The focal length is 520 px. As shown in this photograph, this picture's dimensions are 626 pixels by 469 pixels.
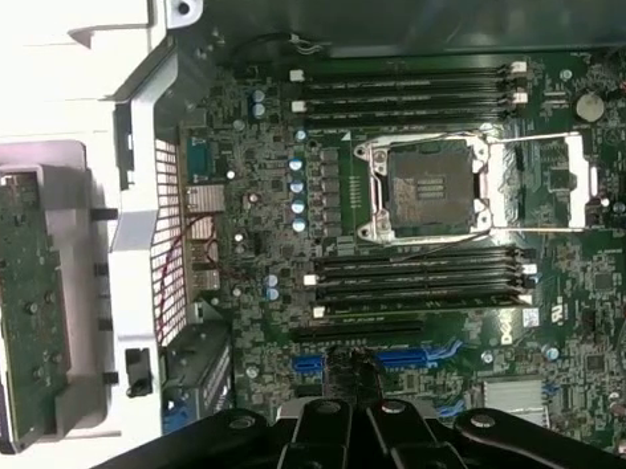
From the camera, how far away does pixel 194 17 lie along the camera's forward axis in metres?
0.206

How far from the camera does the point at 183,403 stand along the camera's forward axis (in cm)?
25.5

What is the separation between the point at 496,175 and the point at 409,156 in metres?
0.060

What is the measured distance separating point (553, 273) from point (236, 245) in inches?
8.70

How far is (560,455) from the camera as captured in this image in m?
0.091

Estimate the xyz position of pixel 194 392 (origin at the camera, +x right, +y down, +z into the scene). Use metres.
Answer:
(-0.057, 0.077, 0.258)

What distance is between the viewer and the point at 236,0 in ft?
0.693

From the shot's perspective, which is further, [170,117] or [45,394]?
[45,394]

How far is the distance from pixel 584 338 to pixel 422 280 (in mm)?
124

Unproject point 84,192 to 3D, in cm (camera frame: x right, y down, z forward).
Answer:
(-16.2, -3.0, 37.2)

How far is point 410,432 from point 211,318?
0.880 ft

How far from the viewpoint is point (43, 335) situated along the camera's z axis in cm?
33.6

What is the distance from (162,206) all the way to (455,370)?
0.754ft

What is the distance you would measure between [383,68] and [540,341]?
0.220 m

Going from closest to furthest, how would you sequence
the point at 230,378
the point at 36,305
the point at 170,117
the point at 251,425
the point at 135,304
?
the point at 251,425
the point at 135,304
the point at 170,117
the point at 36,305
the point at 230,378

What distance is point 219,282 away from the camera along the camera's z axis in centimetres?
34.6

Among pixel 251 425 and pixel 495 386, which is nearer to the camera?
pixel 251 425

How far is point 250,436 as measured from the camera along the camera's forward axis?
98 mm

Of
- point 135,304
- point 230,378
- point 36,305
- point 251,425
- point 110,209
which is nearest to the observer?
point 251,425

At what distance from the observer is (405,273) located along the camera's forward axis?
1.176ft

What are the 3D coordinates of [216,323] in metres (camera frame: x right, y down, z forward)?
(-0.063, 0.059, 0.350)

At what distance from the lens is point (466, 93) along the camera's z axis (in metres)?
0.348

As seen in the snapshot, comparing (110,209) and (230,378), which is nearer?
(230,378)
